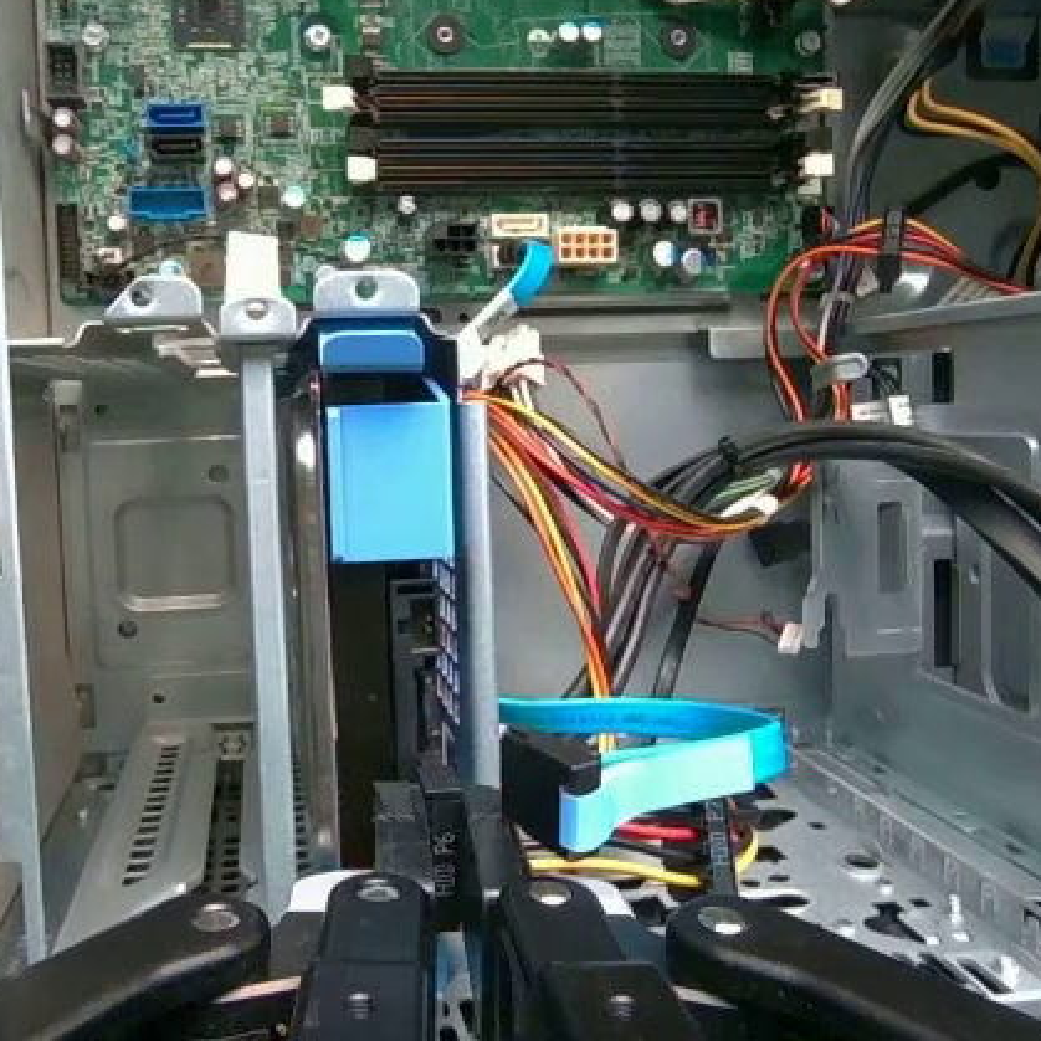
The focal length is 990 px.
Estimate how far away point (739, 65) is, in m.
0.318
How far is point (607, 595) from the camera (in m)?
0.274
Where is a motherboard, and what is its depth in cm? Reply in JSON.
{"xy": [393, 58], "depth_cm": 30.5}
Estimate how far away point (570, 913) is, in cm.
11.2
